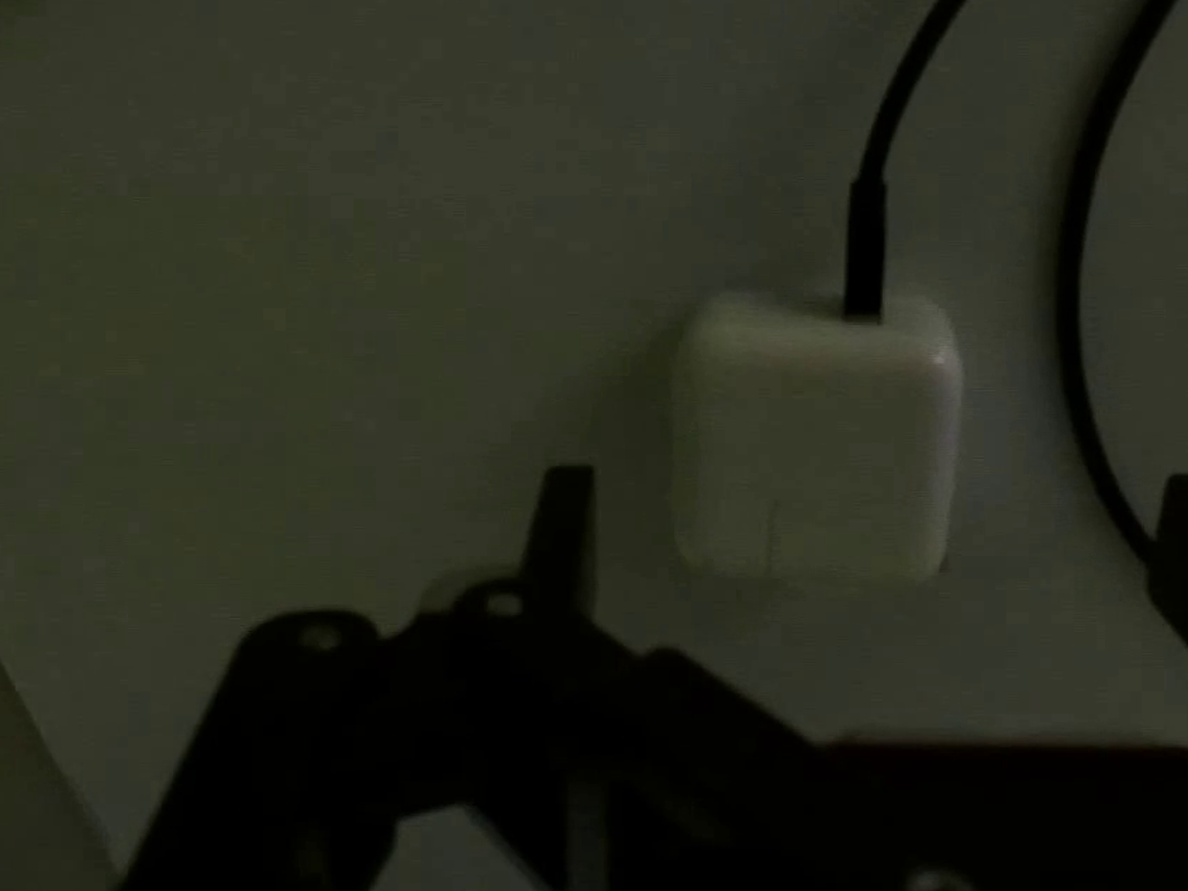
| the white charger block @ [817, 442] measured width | 4.4cm |
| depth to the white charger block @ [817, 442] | 15.7cm |
